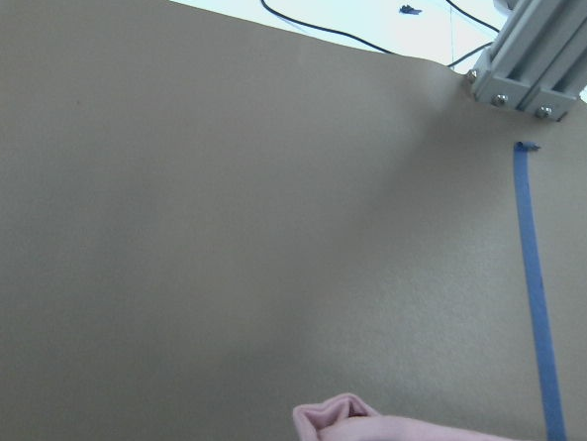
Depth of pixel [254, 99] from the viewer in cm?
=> 29.8
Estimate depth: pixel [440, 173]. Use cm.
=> 29.1
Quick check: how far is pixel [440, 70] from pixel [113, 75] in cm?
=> 23.1
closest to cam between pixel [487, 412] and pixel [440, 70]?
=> pixel [487, 412]
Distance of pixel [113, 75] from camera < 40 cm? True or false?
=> True
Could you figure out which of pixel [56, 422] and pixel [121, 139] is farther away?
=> pixel [121, 139]
